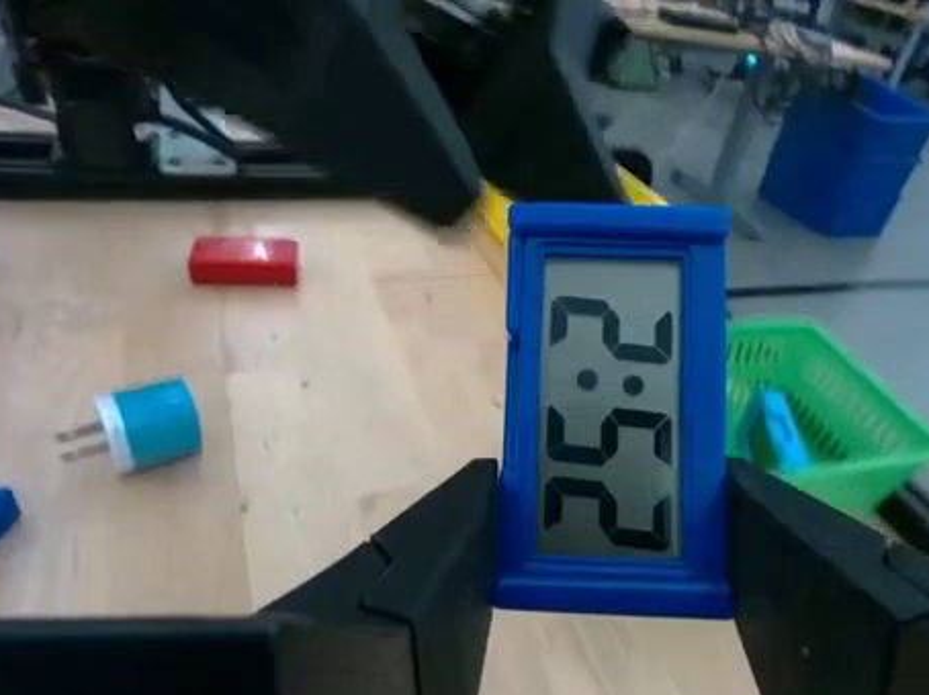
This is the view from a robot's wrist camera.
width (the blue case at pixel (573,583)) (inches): 1.3
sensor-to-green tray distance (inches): 13.4
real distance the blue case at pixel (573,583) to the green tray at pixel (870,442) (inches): 11.7
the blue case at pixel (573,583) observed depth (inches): 3.7
